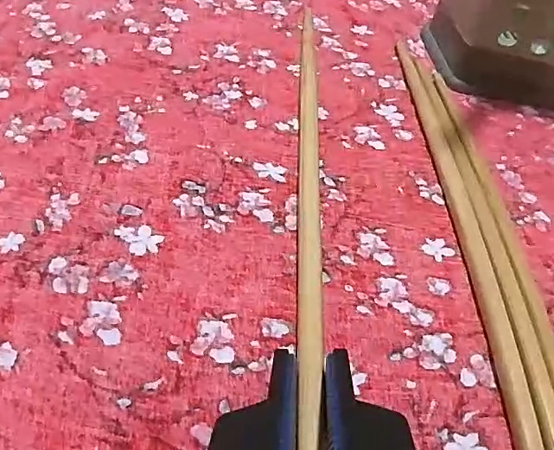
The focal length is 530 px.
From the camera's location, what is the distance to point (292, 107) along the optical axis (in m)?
0.201

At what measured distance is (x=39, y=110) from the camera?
0.586 ft

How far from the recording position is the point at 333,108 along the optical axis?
0.673 feet

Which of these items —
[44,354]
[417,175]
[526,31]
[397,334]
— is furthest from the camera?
[526,31]

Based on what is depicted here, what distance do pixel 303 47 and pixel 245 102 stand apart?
1.97 inches

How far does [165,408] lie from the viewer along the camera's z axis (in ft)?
0.394

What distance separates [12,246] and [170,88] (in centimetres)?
8.8

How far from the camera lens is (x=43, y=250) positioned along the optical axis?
14.2cm

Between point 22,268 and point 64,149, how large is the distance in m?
0.048

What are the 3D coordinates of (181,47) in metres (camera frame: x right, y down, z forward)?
(-0.041, -0.075, 0.216)

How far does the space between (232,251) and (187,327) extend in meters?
0.028

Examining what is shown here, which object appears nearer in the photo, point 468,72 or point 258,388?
point 258,388

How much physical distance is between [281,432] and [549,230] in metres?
0.140

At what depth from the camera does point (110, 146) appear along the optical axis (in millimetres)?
172

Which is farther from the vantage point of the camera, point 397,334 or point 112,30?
point 112,30

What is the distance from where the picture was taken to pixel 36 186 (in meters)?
0.156

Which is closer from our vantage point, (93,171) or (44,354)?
(44,354)

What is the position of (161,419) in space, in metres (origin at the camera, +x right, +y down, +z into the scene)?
(-0.028, 0.046, 0.118)

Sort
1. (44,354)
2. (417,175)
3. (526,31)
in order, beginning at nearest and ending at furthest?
(44,354)
(417,175)
(526,31)

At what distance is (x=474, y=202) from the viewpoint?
17.8cm

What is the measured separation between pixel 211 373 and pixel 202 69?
0.128 m

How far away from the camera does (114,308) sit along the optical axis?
13.5 centimetres

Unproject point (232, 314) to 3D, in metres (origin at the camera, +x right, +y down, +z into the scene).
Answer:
(-0.012, 0.024, 0.140)
